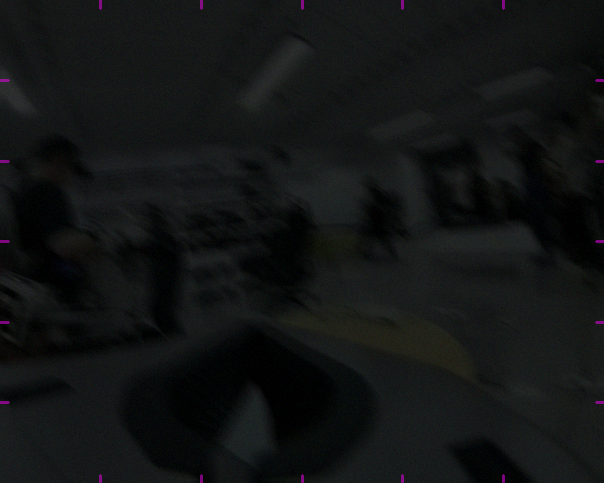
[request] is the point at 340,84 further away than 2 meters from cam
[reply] Yes
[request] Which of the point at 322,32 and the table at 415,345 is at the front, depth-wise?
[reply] the table at 415,345
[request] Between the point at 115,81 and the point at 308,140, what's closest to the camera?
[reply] Closer: the point at 115,81
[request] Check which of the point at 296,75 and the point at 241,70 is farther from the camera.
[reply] It's the point at 296,75.
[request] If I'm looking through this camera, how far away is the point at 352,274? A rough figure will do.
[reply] The depth is 3.5 meters.
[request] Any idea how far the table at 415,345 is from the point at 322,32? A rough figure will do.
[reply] Around 2.6 meters, point to point.
